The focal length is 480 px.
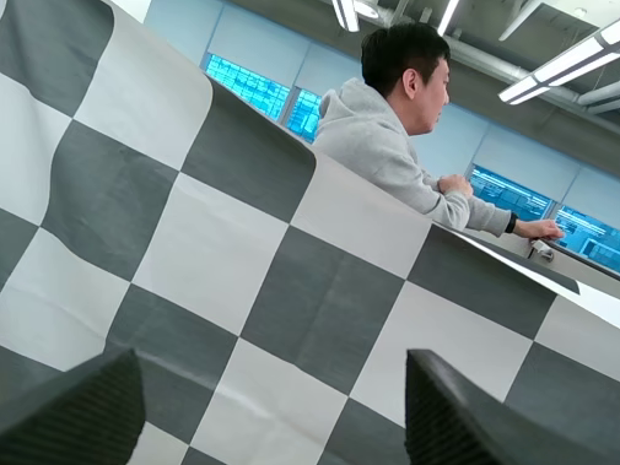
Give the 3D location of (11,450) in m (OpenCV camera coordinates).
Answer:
(-0.043, 0.032, 0.070)

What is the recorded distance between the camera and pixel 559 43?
4.182m

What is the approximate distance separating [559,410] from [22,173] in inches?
27.56

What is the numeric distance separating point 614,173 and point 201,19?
4.787m

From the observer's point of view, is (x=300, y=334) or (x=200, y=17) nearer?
(x=300, y=334)

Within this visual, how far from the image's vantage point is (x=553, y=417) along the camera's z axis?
0.505m

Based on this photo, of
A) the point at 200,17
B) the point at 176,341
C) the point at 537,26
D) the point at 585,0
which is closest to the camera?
the point at 176,341

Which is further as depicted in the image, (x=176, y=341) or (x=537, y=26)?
(x=537, y=26)

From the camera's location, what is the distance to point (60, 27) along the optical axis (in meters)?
0.580

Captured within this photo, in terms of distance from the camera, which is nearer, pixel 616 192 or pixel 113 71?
pixel 113 71

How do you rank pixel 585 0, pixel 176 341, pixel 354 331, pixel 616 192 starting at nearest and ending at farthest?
pixel 354 331
pixel 176 341
pixel 585 0
pixel 616 192

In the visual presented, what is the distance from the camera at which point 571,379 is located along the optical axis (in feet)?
1.655

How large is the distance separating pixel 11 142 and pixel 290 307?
0.409m

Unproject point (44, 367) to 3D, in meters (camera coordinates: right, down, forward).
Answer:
(-0.350, 0.179, 0.635)

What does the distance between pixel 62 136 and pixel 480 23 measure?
447.5cm

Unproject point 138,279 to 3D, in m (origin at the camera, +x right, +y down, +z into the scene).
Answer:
(-0.217, 0.059, 0.610)

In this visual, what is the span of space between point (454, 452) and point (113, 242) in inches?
23.33

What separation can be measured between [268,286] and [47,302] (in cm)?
30.1

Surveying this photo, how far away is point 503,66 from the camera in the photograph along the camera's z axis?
447.4 cm

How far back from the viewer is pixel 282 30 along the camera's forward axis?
17.124 ft

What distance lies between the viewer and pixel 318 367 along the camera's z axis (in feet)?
1.832

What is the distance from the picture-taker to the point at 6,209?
625 millimetres

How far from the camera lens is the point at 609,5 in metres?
2.906
